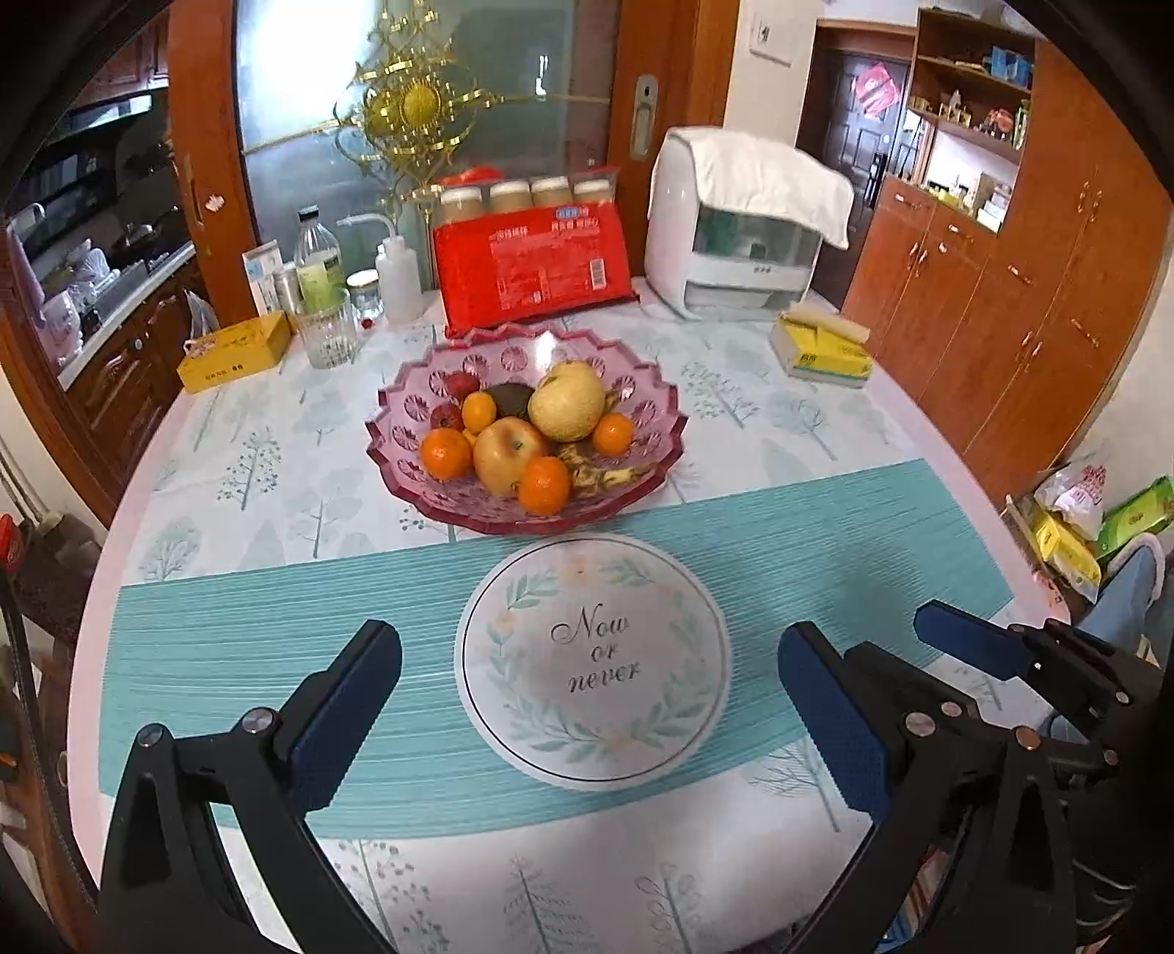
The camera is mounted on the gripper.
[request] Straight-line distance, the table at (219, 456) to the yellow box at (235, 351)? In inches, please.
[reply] ~7.5 inches
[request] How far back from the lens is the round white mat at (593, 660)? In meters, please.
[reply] 0.310 meters from the camera.
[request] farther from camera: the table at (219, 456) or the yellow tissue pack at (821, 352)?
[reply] That's the yellow tissue pack.
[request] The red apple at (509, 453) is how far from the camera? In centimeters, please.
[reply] Maybe 36.0 centimeters.
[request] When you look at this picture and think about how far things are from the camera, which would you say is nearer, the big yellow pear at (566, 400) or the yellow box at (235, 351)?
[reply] The big yellow pear is the nearer one.
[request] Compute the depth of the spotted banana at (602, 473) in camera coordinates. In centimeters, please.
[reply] About 35.0 centimeters.
